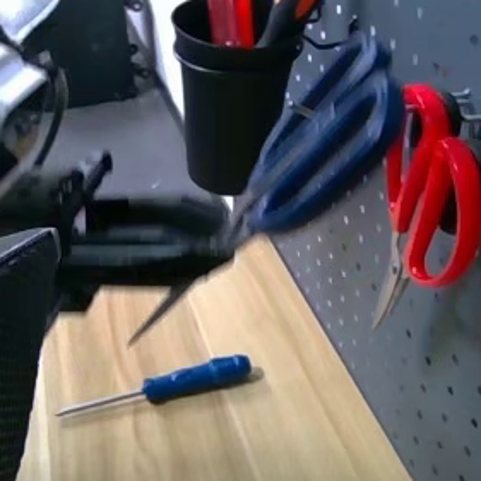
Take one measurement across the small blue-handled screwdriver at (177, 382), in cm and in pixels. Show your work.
Physical span ≈ 15.1 cm
Edge pixels: (56, 413), (251, 364)
Span in the image = sqrt((251 - 56)^2 + (413 - 364)^2) = 201 px
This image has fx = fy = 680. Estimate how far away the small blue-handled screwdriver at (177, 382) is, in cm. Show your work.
Distance from the camera = focal length * physical span / span in the image = 680 * 15.1 / 201 = 51.1 cm
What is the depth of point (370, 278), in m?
0.472
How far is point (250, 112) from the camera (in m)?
0.423
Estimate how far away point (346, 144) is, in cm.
25.4
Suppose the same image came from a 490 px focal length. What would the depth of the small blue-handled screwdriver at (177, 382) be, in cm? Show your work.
Distance from the camera = focal length * physical span / span in the image = 490 * 15.1 / 201 = 36.8 cm
